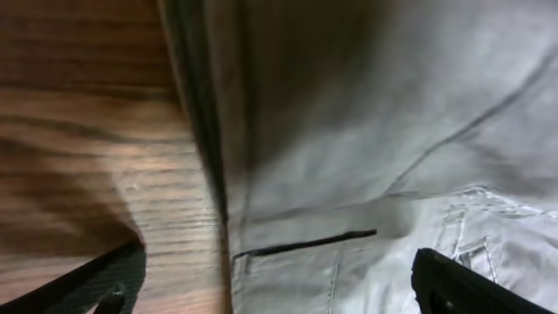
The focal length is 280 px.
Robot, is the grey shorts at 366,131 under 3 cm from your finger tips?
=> no
